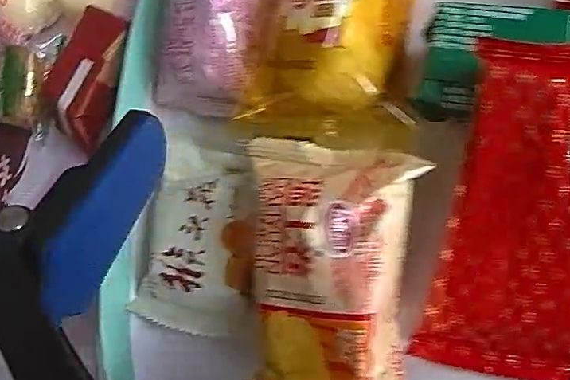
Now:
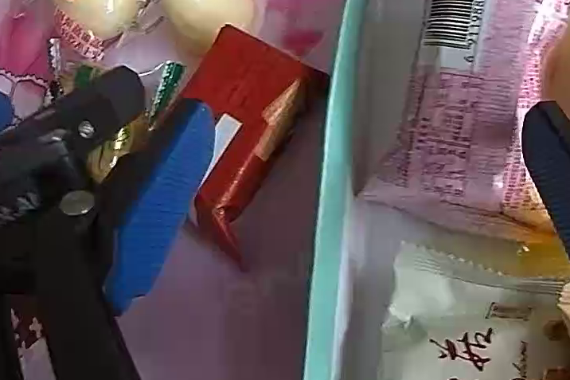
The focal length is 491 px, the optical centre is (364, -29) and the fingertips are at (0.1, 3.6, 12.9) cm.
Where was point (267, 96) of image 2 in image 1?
[106, 44]
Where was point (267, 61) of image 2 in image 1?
[108, 22]
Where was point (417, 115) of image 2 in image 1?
[167, 34]
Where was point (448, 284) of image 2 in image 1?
[199, 152]
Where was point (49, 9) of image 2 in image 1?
out of view
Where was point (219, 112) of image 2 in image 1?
[81, 58]
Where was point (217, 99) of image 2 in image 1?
[80, 51]
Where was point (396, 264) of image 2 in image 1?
[169, 139]
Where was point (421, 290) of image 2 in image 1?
[183, 157]
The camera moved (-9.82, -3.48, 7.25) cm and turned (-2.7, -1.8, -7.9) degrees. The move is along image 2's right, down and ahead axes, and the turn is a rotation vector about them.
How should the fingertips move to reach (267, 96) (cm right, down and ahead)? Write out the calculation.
In image 1: (106, 44)
Lens distortion: too large to triangulate
Depth by eye ≈ 16.4 cm
Right of the camera ≈ -3.4 cm
Down from the camera ≈ 4.3 cm
From the fingertips = (right, down, depth) - fingertips = (-3.4, 4.3, 16.4) - (0.1, 3.6, 12.9) = (-3.5, 0.7, 3.5) cm
Would the fingertips close on that exact spot? no
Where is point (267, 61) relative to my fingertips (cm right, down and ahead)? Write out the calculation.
In image 1: (108, 22)
Lens distortion: too large to triangulate
Depth by eye ≈ 17.1 cm
Right of the camera = (x - centre x) · depth / focal length = (267 - 364) · 17.1 / 491 = -3.4 cm
Down from the camera = (y - centre y) · depth / focal length = (61 - (-29)) · 17.1 / 491 = 3.1 cm
From the fingertips = (right, down, depth) - fingertips = (-3.4, 3.1, 17.1) - (0.1, 3.6, 12.9) = (-3.5, -0.5, 4.2) cm
Would the fingertips close on that exact spot? no
